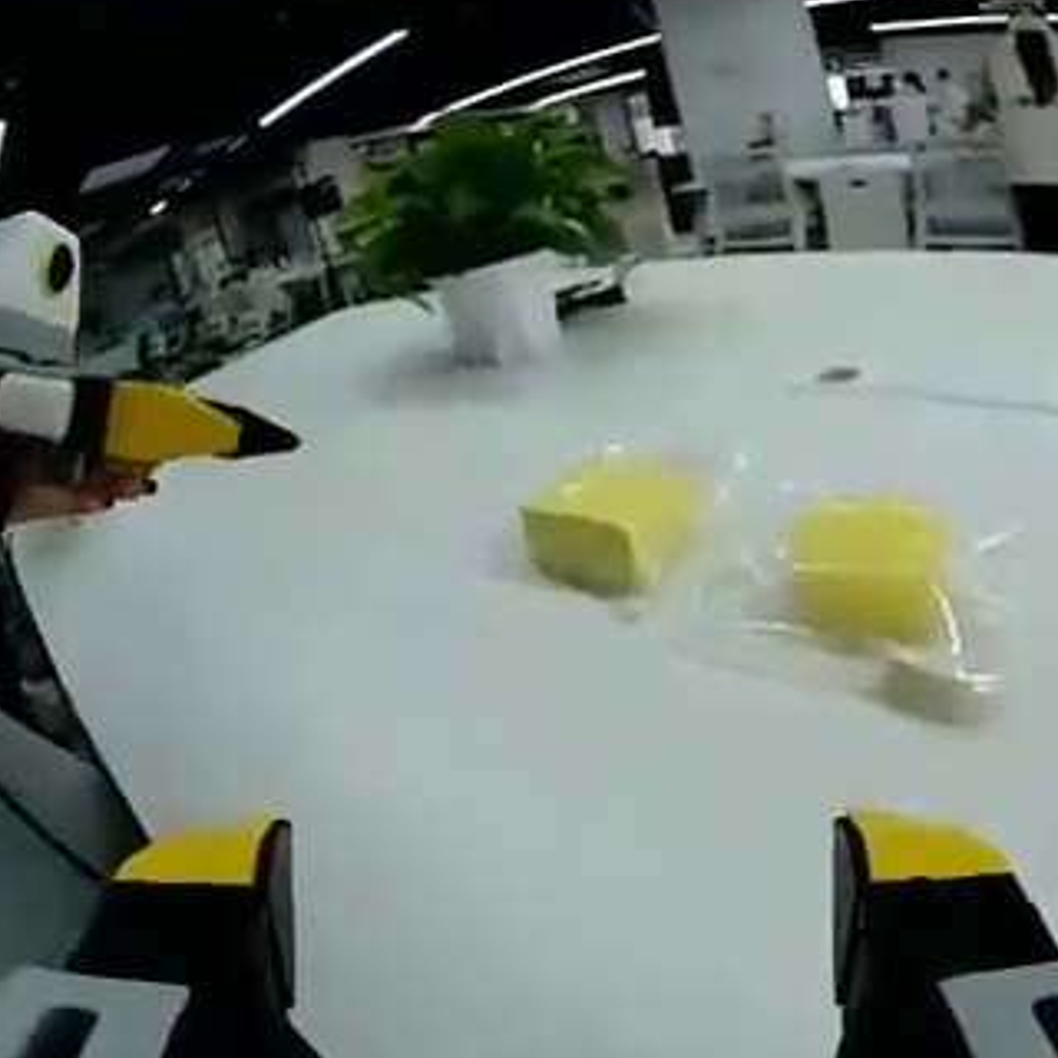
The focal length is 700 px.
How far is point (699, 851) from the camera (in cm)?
23.1
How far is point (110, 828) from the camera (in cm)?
30.5
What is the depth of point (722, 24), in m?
4.347
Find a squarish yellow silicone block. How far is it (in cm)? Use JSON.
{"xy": [610, 530], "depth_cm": 37.7}
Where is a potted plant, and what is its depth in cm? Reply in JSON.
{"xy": [464, 219], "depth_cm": 73.3}
